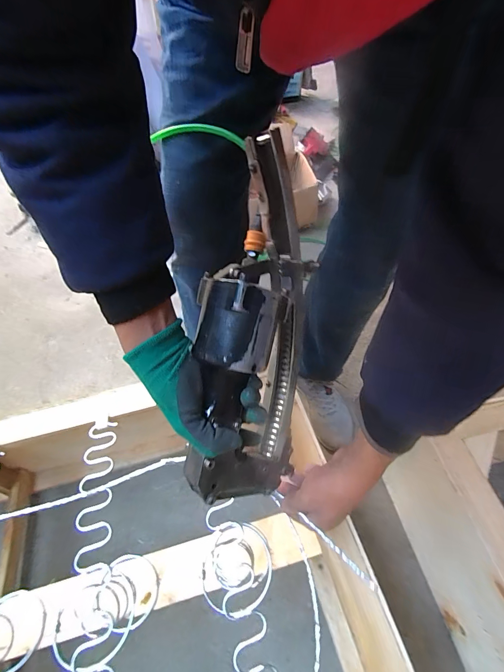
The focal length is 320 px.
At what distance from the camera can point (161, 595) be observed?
0.503 m

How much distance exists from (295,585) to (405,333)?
1.972ft

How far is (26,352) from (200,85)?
946 mm

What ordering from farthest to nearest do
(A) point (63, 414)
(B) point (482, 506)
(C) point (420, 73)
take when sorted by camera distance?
(A) point (63, 414), (B) point (482, 506), (C) point (420, 73)

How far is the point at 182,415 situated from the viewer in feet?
1.077

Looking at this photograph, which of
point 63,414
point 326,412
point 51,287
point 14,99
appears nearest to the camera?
point 14,99

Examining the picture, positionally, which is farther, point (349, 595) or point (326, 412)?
point (326, 412)

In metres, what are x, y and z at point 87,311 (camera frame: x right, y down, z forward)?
(-0.557, -0.083, 1.101)

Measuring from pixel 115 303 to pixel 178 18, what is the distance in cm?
35.0

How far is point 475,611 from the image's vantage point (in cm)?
49.1

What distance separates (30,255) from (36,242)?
88 millimetres

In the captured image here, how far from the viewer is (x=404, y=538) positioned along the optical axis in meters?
0.664

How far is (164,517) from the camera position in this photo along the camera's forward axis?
711 mm

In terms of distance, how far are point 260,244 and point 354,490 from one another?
303 millimetres

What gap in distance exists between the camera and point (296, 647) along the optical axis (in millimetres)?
565

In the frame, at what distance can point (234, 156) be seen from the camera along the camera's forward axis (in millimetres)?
462

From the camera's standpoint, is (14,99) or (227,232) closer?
(14,99)

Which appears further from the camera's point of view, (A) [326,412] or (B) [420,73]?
(A) [326,412]

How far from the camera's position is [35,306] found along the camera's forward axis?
111.8 cm

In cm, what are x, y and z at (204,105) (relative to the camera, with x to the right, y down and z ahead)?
(-6.0, -29.3, 41.2)

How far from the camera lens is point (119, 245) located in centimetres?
27.9

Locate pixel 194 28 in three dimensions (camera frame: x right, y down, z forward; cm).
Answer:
(-6.6, -35.6, 37.6)

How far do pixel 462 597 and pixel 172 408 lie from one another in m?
0.573
